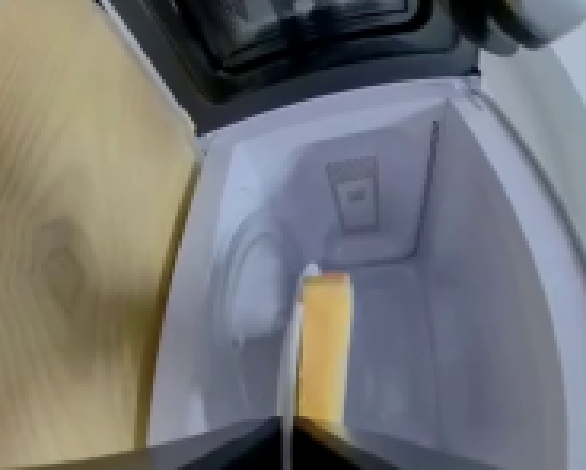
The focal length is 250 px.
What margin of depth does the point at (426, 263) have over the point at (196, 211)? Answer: Roughly 16cm farther from the camera.
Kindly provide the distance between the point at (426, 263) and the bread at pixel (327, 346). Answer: Roughly 32cm.
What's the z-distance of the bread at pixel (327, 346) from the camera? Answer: The bread at pixel (327, 346) sits about 11cm away.
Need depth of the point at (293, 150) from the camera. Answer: The depth is 24cm.
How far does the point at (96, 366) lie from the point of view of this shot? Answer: Depth: 11cm.
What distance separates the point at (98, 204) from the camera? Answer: 14cm or so.
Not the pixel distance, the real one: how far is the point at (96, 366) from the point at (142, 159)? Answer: Approximately 15cm.
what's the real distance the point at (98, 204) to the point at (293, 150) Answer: They're about 17cm apart.
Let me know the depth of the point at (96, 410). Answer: Somewhere near 10cm.
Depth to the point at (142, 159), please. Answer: Around 18cm.
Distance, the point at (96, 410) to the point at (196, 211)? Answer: About 15cm.
